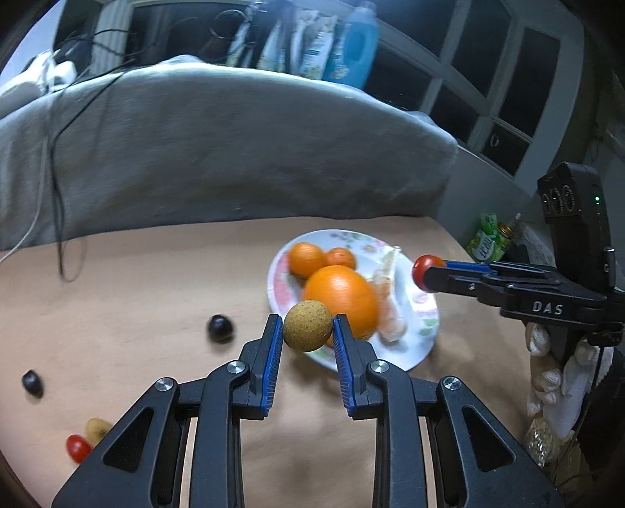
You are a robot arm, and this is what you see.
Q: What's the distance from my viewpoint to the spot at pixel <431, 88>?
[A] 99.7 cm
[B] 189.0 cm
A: A
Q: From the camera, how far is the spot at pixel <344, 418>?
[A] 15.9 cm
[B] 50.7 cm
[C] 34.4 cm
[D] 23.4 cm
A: A
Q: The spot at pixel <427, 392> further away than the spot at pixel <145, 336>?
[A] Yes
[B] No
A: B
